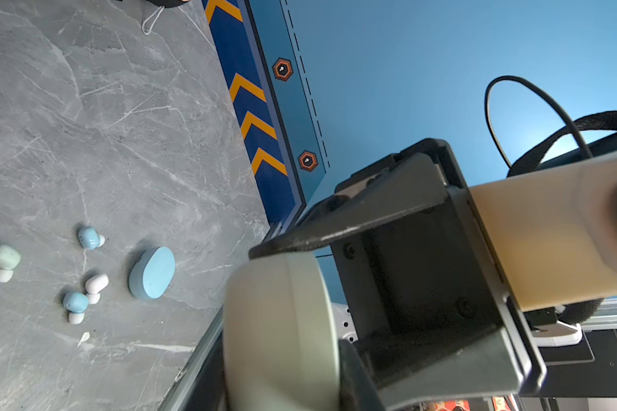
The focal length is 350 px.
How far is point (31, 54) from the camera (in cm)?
32.7
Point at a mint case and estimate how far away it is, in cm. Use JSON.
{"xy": [283, 341], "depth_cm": 7.4}
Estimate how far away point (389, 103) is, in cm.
71.4
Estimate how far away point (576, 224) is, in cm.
12.1
